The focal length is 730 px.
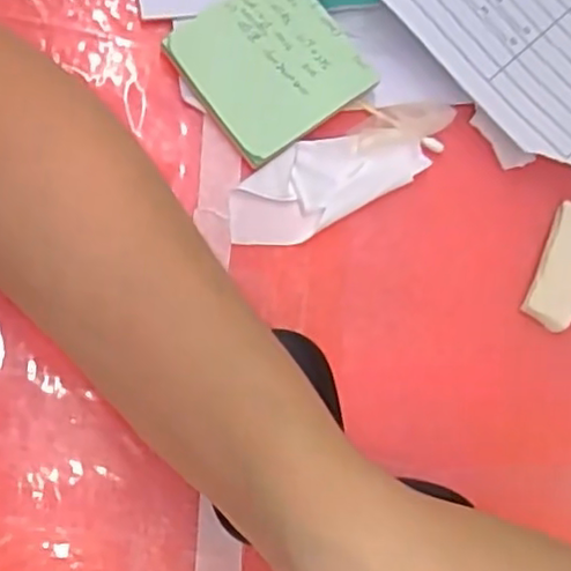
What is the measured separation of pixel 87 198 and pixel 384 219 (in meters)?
0.162

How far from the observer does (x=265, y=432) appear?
216mm

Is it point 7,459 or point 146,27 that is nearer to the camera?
point 7,459

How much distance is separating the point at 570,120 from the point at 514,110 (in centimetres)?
2.6

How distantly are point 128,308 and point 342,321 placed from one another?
13.3 centimetres

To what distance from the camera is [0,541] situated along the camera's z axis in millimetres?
281

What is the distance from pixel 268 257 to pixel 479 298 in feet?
0.330

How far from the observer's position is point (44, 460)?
0.295 meters

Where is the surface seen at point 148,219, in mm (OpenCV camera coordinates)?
(-48, -23, 253)

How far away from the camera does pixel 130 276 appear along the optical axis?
0.802 ft

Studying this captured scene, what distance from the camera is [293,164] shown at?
361mm

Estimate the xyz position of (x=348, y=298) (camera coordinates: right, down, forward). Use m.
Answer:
(0.027, 0.007, 0.351)

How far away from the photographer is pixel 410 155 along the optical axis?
1.248 feet

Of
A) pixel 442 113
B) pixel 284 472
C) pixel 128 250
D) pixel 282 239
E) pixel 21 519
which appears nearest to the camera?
pixel 284 472

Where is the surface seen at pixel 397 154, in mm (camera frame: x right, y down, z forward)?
(51, -63, 378)

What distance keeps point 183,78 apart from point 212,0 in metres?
0.047

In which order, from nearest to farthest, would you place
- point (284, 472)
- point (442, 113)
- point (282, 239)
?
point (284, 472) < point (282, 239) < point (442, 113)

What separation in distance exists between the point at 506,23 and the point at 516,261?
0.380 ft

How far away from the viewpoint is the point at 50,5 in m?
0.359

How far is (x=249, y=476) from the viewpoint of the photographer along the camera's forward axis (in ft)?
0.715

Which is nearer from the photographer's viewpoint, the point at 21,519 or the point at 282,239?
the point at 21,519

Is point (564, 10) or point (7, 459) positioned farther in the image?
point (564, 10)

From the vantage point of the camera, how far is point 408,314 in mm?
355
